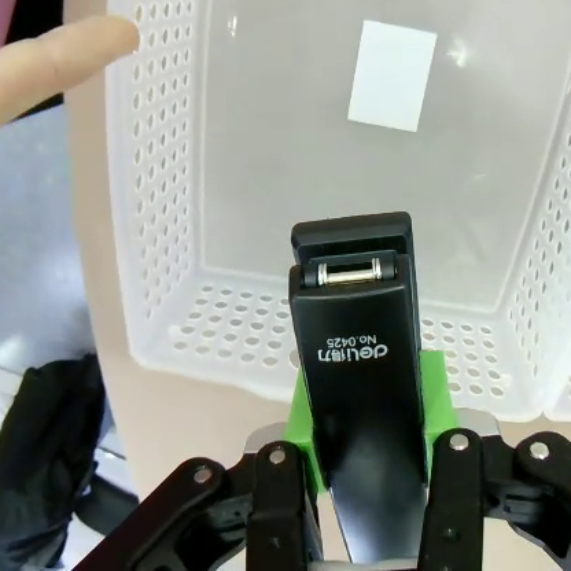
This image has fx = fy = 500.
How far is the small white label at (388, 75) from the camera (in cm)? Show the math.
True span ≈ 3.5 cm
Edge pixels: (356, 69), (426, 83)
Span in the image = √((426 − 356)² + (83 − 69)²) = 71 px
Depth = focal length × true span / span in the image = 500 × 3.5 / 71 = 24.6 cm
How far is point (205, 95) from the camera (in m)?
0.241
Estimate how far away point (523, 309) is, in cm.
26.6
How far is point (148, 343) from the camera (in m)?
0.238
